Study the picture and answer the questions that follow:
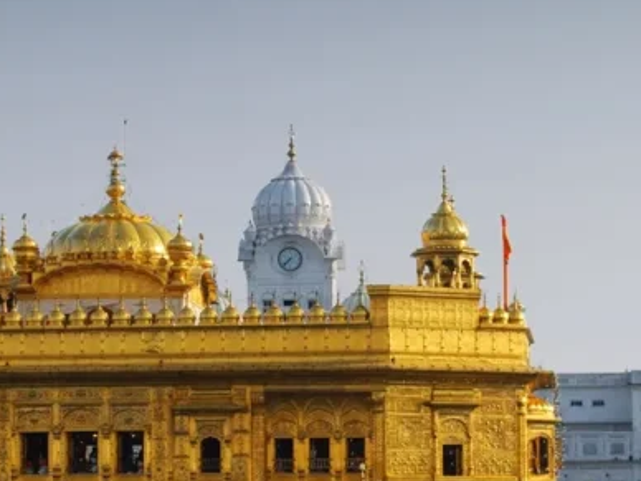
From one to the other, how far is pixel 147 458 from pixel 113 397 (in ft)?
3.39

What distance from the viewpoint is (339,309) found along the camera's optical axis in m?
28.6

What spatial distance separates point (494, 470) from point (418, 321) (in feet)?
7.91

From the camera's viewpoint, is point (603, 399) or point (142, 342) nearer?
point (142, 342)

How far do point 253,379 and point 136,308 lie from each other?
131 inches

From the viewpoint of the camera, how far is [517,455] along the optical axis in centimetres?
2824

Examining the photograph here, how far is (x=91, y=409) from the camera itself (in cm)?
2865

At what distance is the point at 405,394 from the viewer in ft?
92.5

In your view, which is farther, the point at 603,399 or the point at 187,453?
the point at 603,399

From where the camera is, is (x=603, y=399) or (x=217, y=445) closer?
(x=217, y=445)

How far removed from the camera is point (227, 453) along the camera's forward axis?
28.2 meters

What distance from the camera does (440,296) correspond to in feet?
94.5

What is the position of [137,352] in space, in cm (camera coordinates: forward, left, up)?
(2868, 268, -165)

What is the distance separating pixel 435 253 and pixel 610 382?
30510 millimetres

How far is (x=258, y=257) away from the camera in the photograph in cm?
5283

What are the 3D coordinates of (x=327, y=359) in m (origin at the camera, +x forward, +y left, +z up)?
(28.24, -0.11, -1.72)

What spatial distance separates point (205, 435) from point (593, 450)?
104 feet

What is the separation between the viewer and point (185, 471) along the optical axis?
28316mm

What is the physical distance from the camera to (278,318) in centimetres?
2876

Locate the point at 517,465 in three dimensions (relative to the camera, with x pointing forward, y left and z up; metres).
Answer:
(28.21, -2.85, -3.24)

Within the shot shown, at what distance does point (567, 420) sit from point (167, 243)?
2860 centimetres
